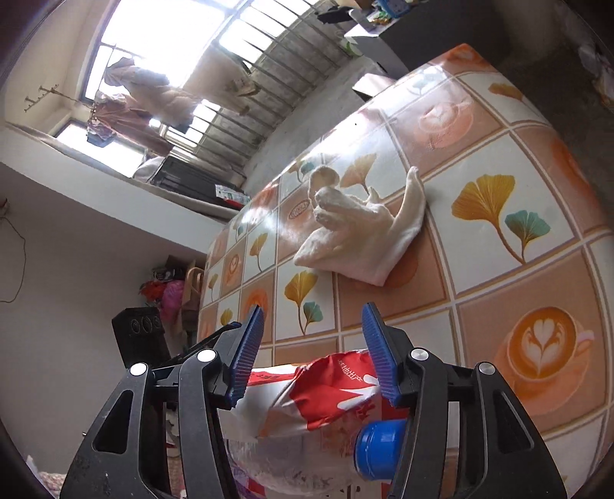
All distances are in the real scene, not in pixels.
- What's the straight distance from pixel [276, 265] over to pixel [167, 91]?
- roughly 1724 millimetres
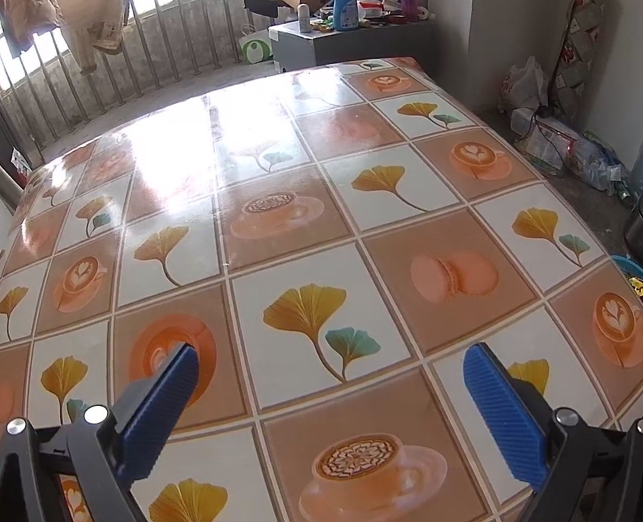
- What's the straight distance from pixel [473, 258] over to pixel [155, 66]?
- roughly 2368 millimetres
